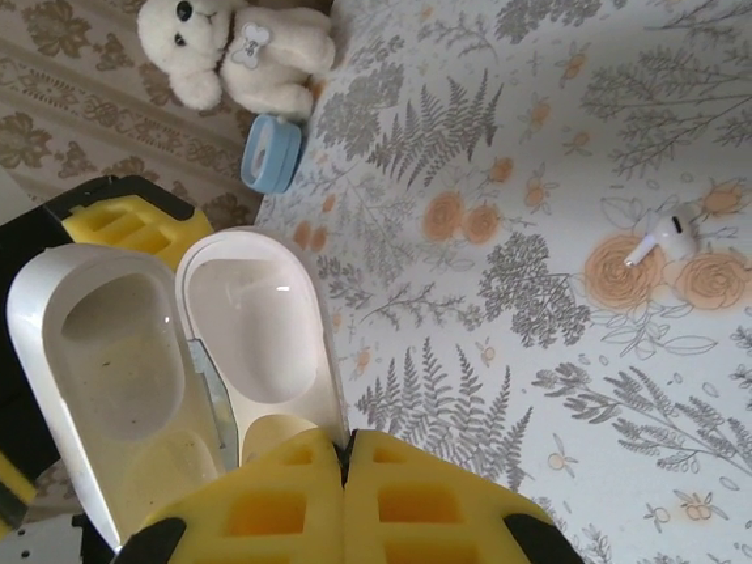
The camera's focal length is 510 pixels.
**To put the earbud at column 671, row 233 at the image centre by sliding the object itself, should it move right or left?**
left

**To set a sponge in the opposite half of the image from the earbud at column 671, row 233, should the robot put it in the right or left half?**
left

